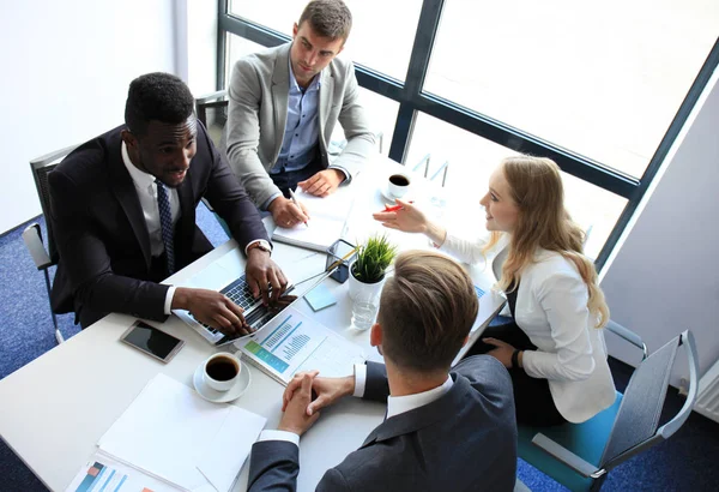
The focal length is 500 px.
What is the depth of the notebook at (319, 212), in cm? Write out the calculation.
Endpoints: (274, 228), (346, 228)
Actual span ≈ 26.1 cm
Span in the image = 346 - 274 = 72 px
Distance from the camera = focal length × actual span / span in the image = 500 × 26.1 / 72 = 181.2 cm
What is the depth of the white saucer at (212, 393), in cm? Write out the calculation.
Endpoints: (192, 383), (250, 382)
Actual span ≈ 13.9 cm
Span in the image = √((250 - 192)² + (383 - 382)²) = 58 px
Distance from the camera = focal length × actual span / span in the image = 500 × 13.9 / 58 = 119.8 cm
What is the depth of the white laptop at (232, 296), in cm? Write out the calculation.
Endpoints: (171, 312), (267, 246)
Actual span ≈ 34.3 cm
Span in the image = √((267 - 171)² + (312 - 246)²) = 116 px
Distance from the camera = focal length × actual span / span in the image = 500 × 34.3 / 116 = 147.8 cm
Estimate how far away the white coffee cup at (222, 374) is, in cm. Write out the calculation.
Endpoints: (222, 352), (222, 392)
Actual span ≈ 9.6 cm
Span in the image = 392 - 352 = 40 px
Distance from the camera = focal length × actual span / span in the image = 500 × 9.6 / 40 = 120.0 cm
